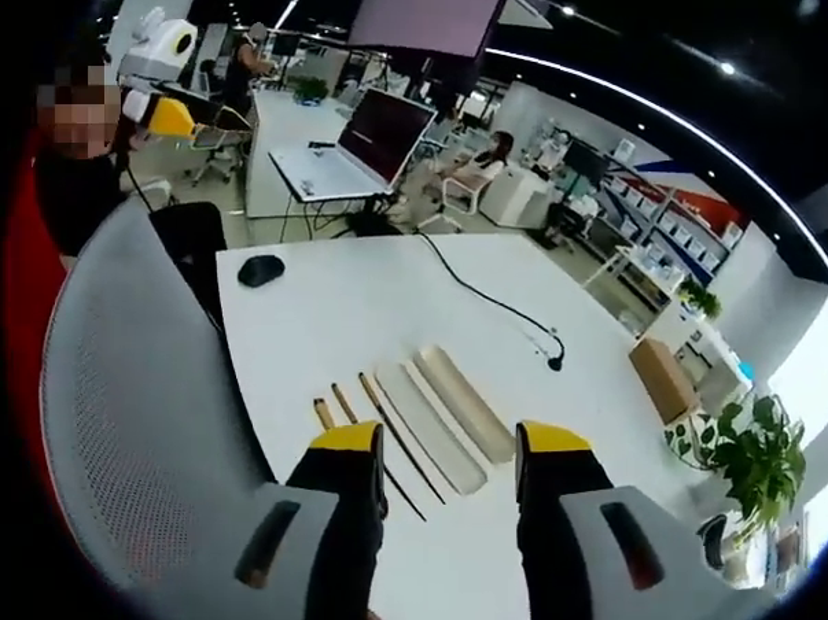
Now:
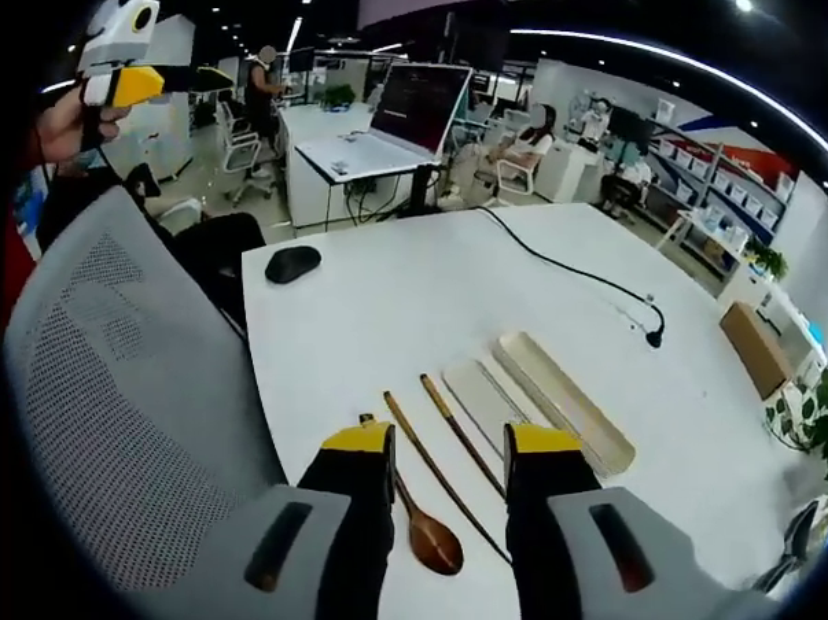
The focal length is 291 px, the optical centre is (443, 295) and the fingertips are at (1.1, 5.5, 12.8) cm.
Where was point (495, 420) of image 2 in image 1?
[416, 416]
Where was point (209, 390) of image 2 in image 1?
[191, 373]
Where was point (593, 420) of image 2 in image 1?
[491, 423]
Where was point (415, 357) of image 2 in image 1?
[355, 359]
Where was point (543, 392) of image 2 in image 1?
[452, 397]
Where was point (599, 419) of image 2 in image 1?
[495, 422]
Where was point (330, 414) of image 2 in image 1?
[291, 399]
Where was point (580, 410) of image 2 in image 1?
[480, 415]
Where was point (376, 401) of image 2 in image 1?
[327, 390]
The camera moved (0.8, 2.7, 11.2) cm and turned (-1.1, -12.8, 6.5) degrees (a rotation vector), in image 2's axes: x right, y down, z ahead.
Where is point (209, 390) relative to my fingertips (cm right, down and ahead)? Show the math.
Match in image 1: (191, 373)
Lens distortion: too large to triangulate
Estimated depth ≈ 20.3 cm
Right of the camera ≈ -22.7 cm
Down from the camera ≈ 9.2 cm
Offset = (right, down, depth) - fingertips = (-22.7, 9.2, 20.3) - (1.1, 5.5, 12.8) = (-23.8, 3.7, 7.5) cm
Between the fingers? no
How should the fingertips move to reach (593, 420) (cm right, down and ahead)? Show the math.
Match in image 1: (491, 423)
Lens distortion: too large to triangulate
Estimated depth ≈ 29.4 cm
Right of the camera ≈ 18.2 cm
Down from the camera ≈ 15.1 cm
Offset = (right, down, depth) - fingertips = (18.2, 15.1, 29.4) - (1.1, 5.5, 12.8) = (17.1, 9.6, 16.6) cm
Between the fingers? no
